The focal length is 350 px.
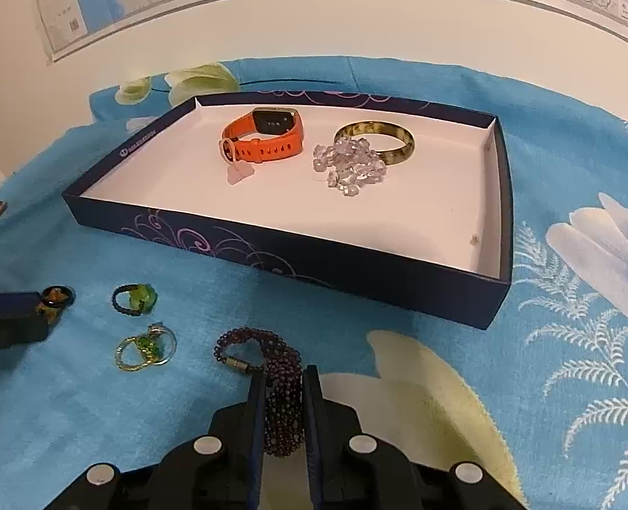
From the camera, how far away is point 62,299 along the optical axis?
0.556 ft

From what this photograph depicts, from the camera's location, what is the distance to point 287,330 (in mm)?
150

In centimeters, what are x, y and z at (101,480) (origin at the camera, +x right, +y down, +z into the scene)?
(-4.7, 4.9, 5.4)

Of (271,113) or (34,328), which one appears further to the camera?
(271,113)

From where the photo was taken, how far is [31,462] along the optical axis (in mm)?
101

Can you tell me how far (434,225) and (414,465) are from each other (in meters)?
0.146

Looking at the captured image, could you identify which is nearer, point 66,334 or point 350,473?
point 350,473

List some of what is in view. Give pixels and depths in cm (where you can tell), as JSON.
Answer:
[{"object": "bangle", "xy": [376, 141]}, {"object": "green-stone ring", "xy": [136, 298]}, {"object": "dark blue box", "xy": [280, 254], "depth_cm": 16.1}, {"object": "orange watch", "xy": [266, 136]}, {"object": "clear crystal bracelet", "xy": [350, 167]}, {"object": "purple beaded bracelet", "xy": [280, 412]}]

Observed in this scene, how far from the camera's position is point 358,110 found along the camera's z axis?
0.284 meters

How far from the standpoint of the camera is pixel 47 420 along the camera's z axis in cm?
11.9

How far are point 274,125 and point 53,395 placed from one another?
259mm

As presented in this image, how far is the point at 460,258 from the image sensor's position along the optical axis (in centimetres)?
17.2

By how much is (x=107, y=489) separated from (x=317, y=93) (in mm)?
312

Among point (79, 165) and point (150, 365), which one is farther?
point (79, 165)

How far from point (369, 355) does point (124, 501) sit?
10.7 centimetres

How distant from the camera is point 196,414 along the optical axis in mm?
124

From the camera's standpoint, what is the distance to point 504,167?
187 millimetres

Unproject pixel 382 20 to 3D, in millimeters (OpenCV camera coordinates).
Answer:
(77, -251, 302)
